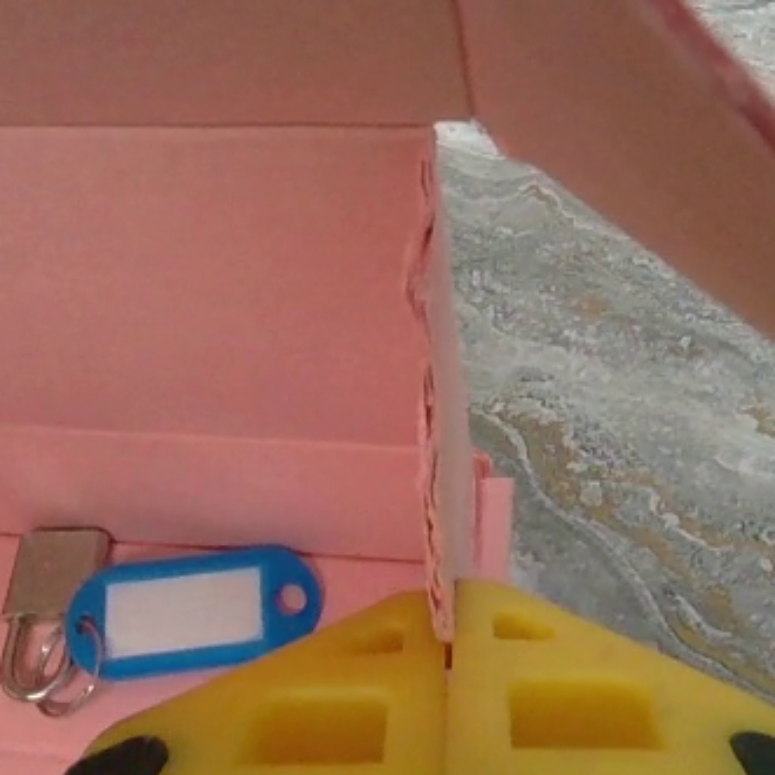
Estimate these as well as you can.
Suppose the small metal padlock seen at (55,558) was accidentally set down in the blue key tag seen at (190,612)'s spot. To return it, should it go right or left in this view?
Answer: left
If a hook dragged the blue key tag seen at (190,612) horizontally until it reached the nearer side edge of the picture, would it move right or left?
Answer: left
